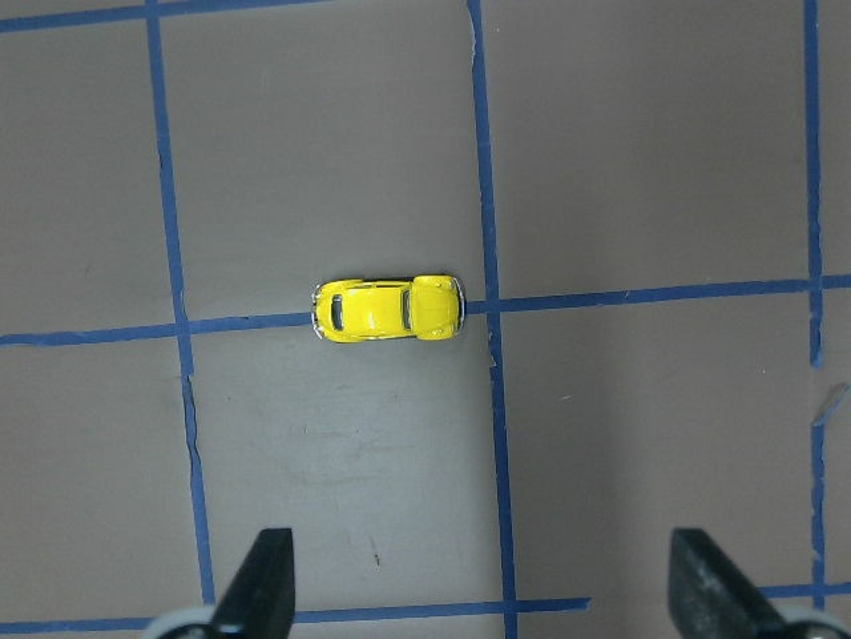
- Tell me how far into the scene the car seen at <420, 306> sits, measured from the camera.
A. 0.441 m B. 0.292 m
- A. 0.441 m
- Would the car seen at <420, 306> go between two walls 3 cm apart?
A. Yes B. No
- B. No
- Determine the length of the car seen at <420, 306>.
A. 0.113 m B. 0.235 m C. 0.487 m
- A. 0.113 m
